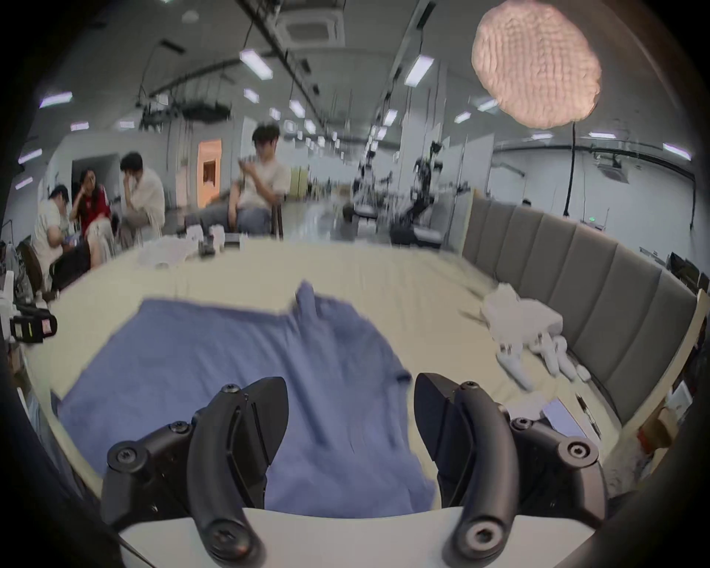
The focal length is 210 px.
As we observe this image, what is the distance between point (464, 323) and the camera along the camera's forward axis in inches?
20.29

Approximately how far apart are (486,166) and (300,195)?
20.124ft

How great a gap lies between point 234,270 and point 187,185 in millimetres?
7853

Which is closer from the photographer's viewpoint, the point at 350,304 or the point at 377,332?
the point at 377,332

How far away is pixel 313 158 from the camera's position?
6.436m

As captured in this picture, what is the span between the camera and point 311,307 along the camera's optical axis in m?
0.478

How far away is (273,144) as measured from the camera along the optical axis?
132.6 centimetres

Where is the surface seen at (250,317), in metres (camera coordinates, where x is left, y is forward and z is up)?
(0.240, 0.439, -0.076)

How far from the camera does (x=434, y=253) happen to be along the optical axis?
3.513 feet

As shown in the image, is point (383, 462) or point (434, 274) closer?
point (383, 462)

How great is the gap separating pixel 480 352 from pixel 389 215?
13.516ft

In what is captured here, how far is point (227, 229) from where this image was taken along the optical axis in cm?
130.6

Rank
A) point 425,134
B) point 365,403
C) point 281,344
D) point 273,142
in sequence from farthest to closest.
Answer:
point 425,134 → point 273,142 → point 281,344 → point 365,403

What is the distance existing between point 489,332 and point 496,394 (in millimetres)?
216

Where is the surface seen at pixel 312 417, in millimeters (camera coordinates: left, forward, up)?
(63, 263, -193)

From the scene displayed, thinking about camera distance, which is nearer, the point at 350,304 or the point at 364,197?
the point at 350,304

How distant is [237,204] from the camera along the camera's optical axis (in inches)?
52.12

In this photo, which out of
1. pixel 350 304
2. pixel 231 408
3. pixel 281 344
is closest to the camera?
pixel 231 408

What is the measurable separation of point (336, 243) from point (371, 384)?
80.9cm

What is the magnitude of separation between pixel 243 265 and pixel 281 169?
3.783ft

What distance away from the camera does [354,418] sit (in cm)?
26.9

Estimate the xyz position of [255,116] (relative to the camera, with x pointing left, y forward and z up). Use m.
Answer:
(3.441, 5.190, 5.796)

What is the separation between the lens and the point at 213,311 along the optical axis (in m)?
0.440
